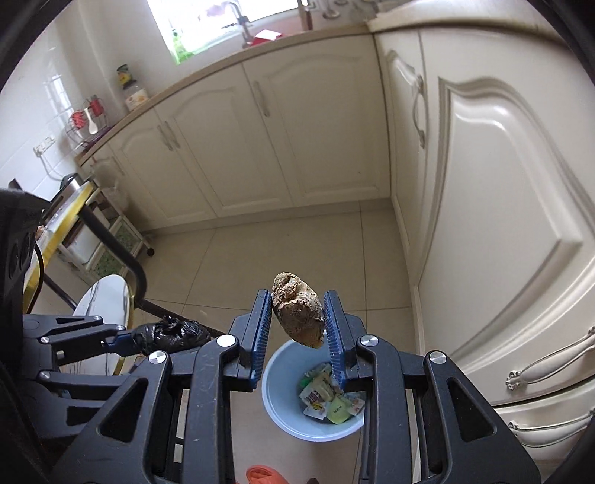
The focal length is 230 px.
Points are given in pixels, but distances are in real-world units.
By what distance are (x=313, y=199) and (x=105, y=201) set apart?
45.52 inches

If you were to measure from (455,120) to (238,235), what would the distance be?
1.057m

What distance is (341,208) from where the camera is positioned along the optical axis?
39.79 inches

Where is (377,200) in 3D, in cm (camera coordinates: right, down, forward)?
(35.8, -16.8, 94.4)

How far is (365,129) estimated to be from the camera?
2.322 ft

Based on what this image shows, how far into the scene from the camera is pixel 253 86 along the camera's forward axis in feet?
2.083

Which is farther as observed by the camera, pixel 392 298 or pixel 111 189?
pixel 111 189

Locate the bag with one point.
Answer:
(169, 335)

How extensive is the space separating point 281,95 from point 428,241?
62.5 centimetres

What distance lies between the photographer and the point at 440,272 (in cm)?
37.3

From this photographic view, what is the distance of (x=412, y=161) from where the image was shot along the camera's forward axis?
1.557ft

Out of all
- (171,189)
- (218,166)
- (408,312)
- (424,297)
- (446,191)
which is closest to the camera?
(446,191)

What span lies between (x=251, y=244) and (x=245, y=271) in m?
0.157

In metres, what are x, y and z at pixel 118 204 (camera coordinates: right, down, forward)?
(-1.023, -0.200, 1.025)

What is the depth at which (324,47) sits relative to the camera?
1.667ft

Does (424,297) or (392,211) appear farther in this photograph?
(392,211)

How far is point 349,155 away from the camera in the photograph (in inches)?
31.40

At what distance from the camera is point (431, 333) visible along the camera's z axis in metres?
0.417
